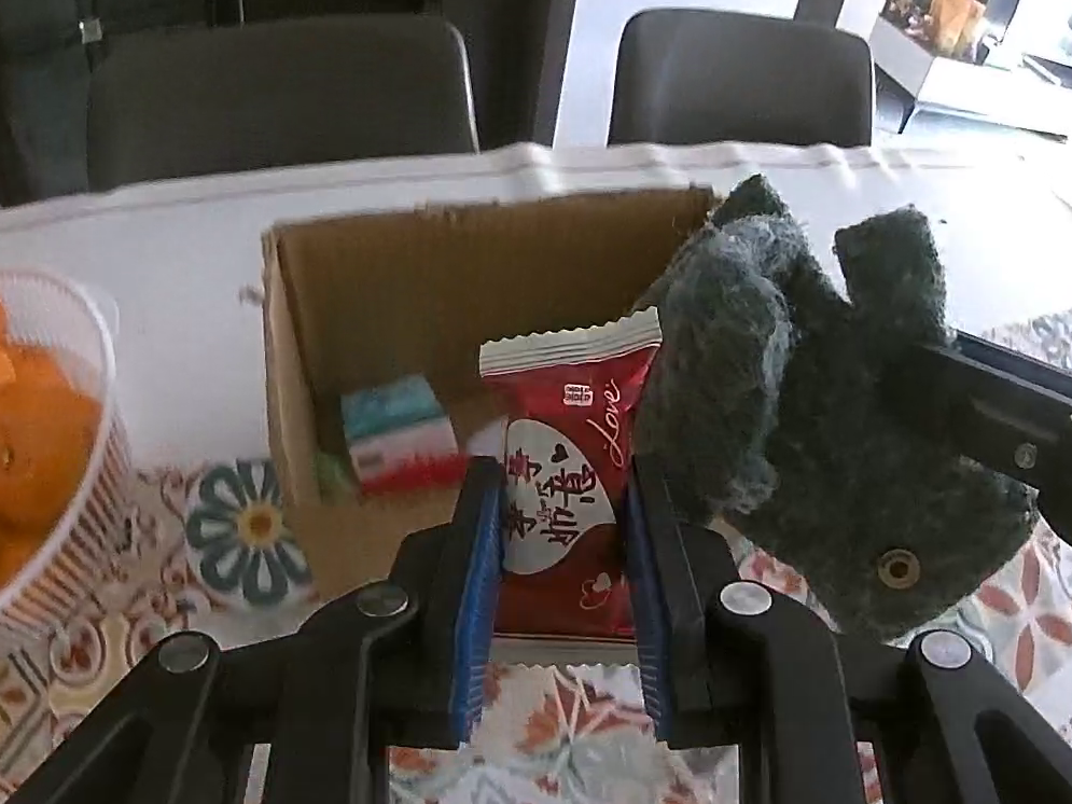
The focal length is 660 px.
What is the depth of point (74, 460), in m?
0.248
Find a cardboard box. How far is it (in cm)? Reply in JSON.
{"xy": [380, 297], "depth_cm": 32.6}
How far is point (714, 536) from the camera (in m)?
0.095
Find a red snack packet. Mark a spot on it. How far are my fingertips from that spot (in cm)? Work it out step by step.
Where the fingertips would meet: pixel (560, 481), depth: about 13.1 cm
Red snack packet: pixel (571, 385), depth: about 11.4 cm
Ahead = object depth - fingertip depth = 11.4 - 13.1 = -1.7 cm
Right of the fingertips: about 0.2 cm
Down from the fingertips: about -2.2 cm
Distance = sqrt(ahead^2 + right^2 + down^2) = sqrt((-1.7)^2 + 0.2^2 + (-2.2)^2) = 2.8 cm
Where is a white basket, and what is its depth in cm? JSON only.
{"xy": [51, 312], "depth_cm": 33.8}
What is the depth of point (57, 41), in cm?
109.3
